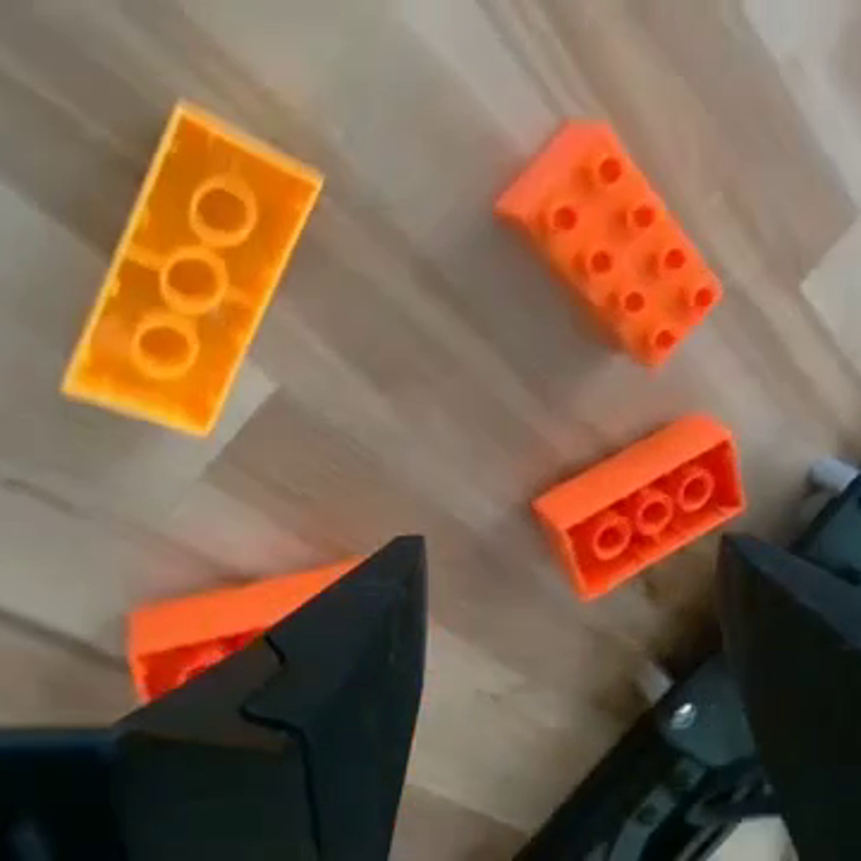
Before grasping the orange block at column 230, row 192, what lateral and vertical alignment move is needed, in millimetres?
Answer: That's 68 mm left and 46 mm up.
The orange-red block at column 661, row 493 sideways from the fingers: how far, in millimetres?
Answer: About 39 mm right.
tcp to the orange-red block at column 661, row 493 along the approach axis, how far
I need it in millimetres.
Answer: Close to 128 mm.
how much further forward from the gripper tips to the orange block at column 230, row 192
I need it in millimetres.
Answer: Around 75 mm to go.
